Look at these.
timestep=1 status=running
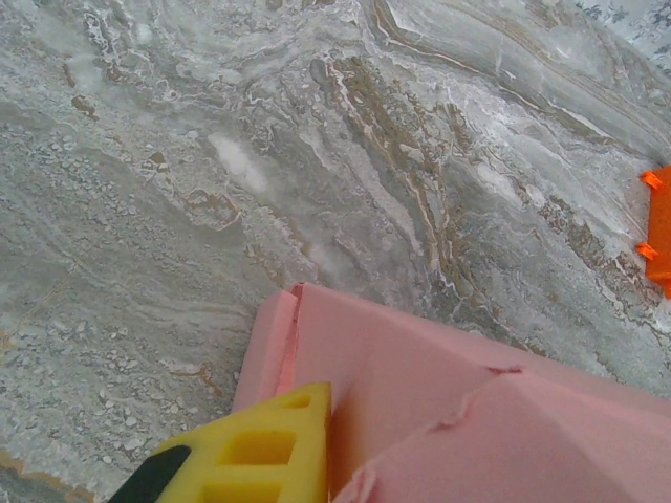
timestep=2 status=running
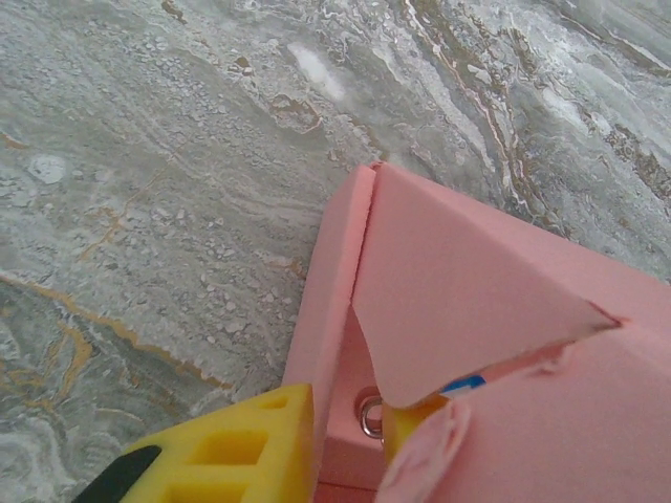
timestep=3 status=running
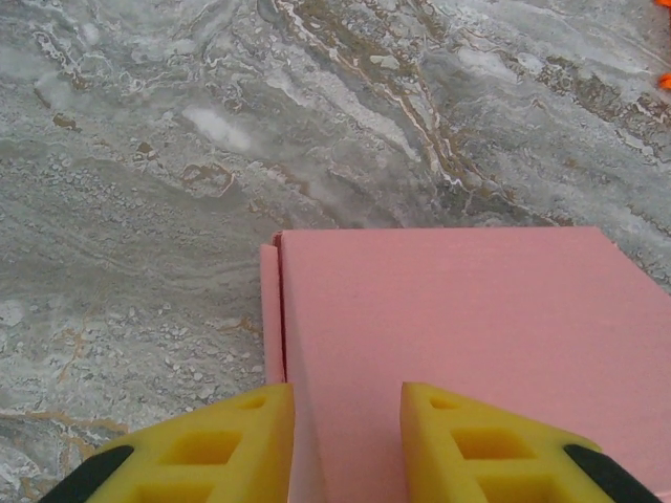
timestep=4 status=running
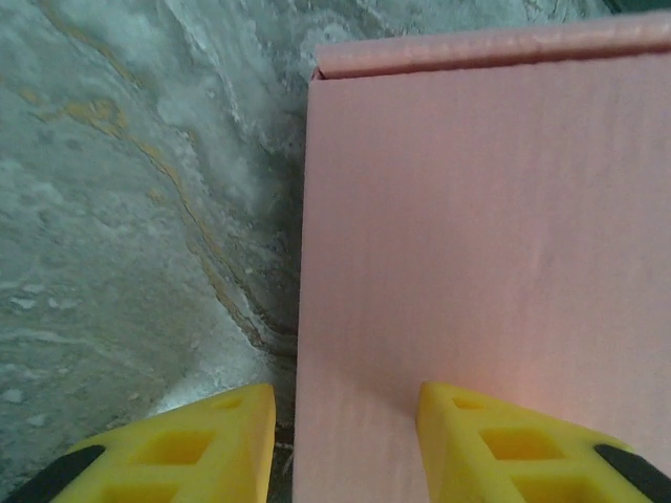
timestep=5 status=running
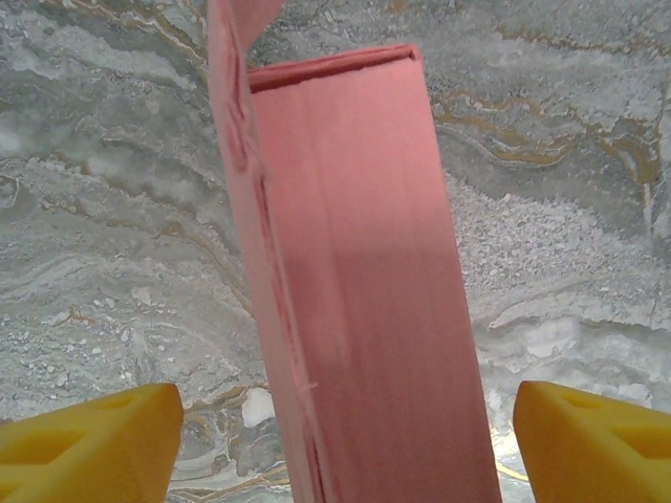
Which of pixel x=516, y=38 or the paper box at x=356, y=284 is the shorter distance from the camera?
The paper box at x=356, y=284 is closer to the camera.
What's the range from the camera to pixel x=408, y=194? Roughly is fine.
The depth is 8 cm.
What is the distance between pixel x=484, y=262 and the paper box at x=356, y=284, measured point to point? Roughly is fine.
Best guess: 12 cm.
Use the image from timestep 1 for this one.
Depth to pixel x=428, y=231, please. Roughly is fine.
Pixel x=428, y=231 sits about 22 cm away.
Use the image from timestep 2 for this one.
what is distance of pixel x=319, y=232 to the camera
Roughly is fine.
Pixel x=319, y=232 sits about 16 cm away.
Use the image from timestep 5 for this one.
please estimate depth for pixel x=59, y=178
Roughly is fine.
The depth is 19 cm.
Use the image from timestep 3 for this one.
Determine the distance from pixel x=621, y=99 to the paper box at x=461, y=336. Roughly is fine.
Roughly 23 cm in a straight line.
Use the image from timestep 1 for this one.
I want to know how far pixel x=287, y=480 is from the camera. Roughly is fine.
It's roughly 6 cm from the lens.
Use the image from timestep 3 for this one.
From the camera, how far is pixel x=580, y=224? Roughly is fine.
Its depth is about 23 cm.
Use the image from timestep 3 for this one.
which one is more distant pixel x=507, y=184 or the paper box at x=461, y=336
Pixel x=507, y=184 is more distant.
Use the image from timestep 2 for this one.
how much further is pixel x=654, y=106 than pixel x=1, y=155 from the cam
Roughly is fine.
Just about 15 cm.
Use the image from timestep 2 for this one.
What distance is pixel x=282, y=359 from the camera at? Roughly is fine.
Estimated at 15 cm.
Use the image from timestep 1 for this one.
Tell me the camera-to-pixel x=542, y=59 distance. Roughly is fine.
30 cm from the camera.
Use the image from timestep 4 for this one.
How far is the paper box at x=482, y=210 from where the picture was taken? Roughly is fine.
That's 9 cm.
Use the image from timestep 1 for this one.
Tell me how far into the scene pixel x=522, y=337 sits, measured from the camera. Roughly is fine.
Roughly 23 cm.
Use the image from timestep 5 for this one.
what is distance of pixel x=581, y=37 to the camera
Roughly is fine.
Estimated at 17 cm.
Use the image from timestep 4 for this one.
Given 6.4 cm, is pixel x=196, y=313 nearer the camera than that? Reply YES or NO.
NO.
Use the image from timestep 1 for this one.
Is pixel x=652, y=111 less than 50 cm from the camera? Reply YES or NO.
YES.
